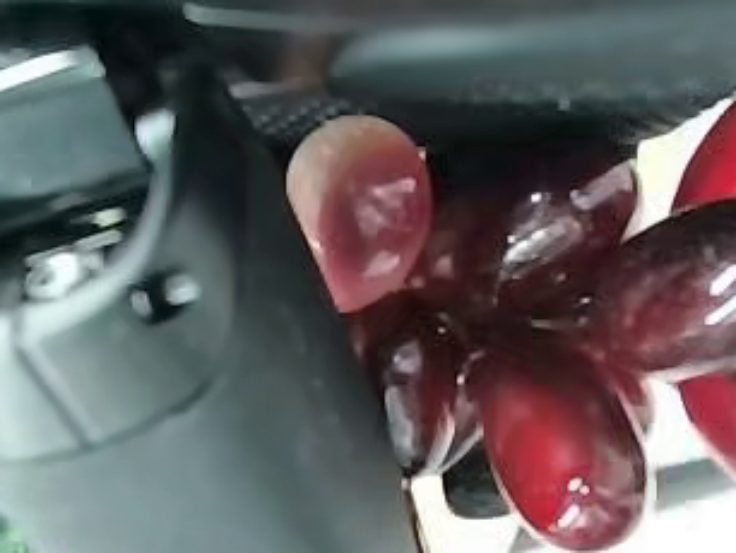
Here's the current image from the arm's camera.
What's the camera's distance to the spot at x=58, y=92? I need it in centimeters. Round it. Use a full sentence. The spot at x=58, y=92 sits 6 cm from the camera.
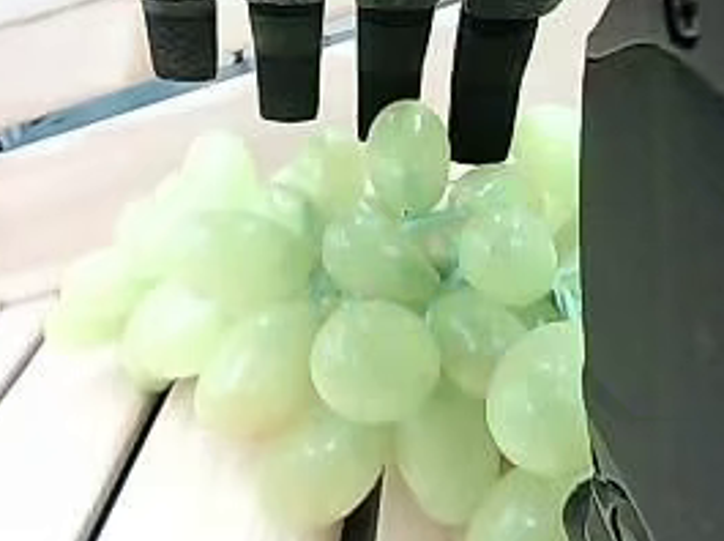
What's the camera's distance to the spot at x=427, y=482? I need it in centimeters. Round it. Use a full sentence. The spot at x=427, y=482 sits 19 cm from the camera.
